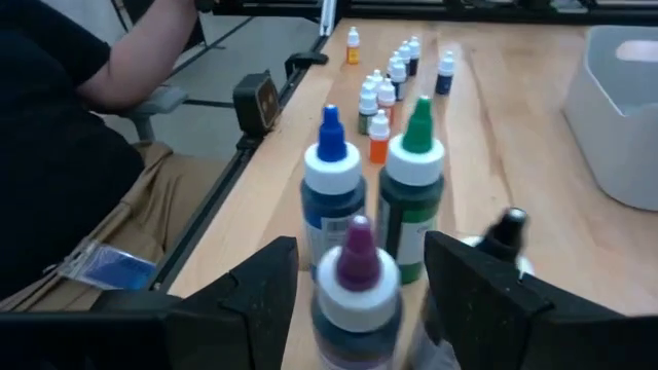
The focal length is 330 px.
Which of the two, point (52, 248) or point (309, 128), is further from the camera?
point (52, 248)

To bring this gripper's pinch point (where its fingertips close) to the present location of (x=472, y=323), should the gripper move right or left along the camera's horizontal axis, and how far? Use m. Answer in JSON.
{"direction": "right", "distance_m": 0.022}

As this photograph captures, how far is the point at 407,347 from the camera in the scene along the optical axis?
0.601 feet

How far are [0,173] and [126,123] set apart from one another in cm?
35.8

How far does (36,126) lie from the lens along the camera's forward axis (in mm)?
472

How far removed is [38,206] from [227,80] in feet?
6.92

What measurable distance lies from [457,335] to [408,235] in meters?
0.10

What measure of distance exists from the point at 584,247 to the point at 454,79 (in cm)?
28.0

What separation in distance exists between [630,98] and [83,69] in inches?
33.14

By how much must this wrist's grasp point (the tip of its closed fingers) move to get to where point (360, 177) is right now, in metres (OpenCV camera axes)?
(0.005, -0.023, 0.060)

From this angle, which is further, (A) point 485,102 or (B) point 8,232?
(B) point 8,232

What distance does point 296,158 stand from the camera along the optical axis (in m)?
0.32

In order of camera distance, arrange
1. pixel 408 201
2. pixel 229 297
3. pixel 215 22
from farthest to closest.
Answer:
pixel 215 22
pixel 408 201
pixel 229 297

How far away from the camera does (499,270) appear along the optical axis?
73mm

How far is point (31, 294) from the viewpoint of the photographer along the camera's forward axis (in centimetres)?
44.6

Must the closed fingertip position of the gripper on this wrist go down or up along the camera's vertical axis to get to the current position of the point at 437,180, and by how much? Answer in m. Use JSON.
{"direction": "up", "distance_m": 0.022}

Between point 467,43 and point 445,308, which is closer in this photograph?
point 445,308

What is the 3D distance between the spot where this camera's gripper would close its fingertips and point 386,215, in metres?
0.07

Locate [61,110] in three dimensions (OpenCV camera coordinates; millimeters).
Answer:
(-423, -120, 519)

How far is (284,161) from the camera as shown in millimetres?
317

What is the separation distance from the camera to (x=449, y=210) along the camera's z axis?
262mm

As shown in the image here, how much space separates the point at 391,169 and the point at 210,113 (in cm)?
206.7

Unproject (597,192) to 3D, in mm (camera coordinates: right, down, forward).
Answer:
(220, 5, 272)

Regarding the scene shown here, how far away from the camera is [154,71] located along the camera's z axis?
2.218 ft

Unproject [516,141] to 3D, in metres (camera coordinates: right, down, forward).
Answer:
(0.185, -0.045, 0.330)

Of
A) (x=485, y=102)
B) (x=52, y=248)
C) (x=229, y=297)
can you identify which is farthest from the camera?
(x=52, y=248)

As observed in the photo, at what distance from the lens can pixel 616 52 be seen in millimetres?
344
